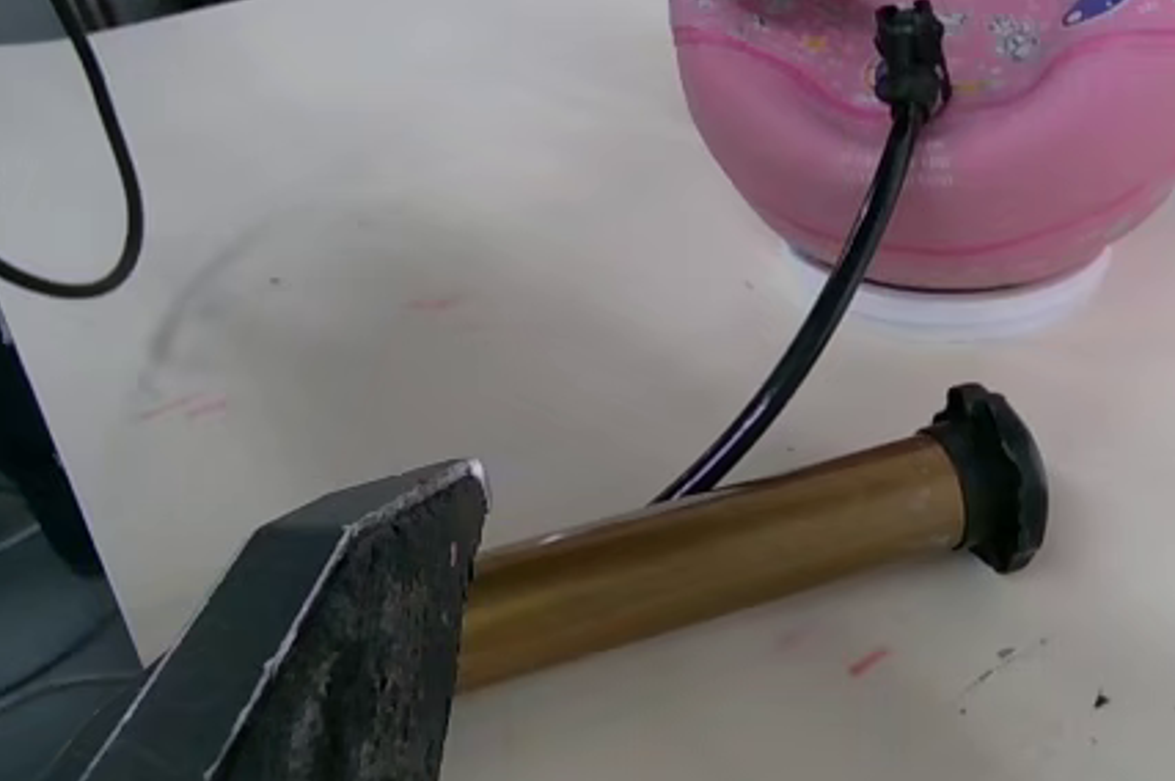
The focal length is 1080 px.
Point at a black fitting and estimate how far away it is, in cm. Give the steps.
Location: (994, 457)
Edge pixels: (963, 385), (1020, 568)
Span in pixels = √((1020 − 963)² + (568 − 385)²) = 192 px
Actual span ≈ 4.5 cm
Depth = focal length × actual span / span in pixels = 1080 × 4.5 / 192 = 25.3 cm
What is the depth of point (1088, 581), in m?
0.249
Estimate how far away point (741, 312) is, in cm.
35.5
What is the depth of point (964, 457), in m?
0.252
